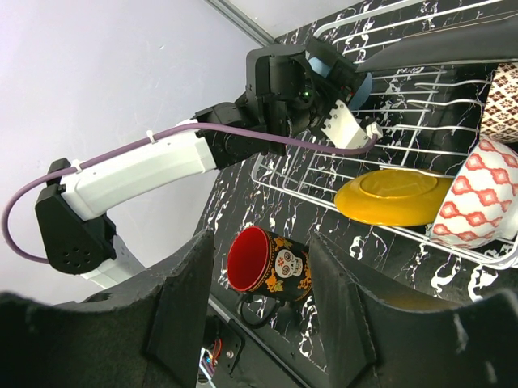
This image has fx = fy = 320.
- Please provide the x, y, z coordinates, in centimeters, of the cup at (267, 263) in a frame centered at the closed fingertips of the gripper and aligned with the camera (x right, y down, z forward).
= (0.9, 7.6, 31.2)
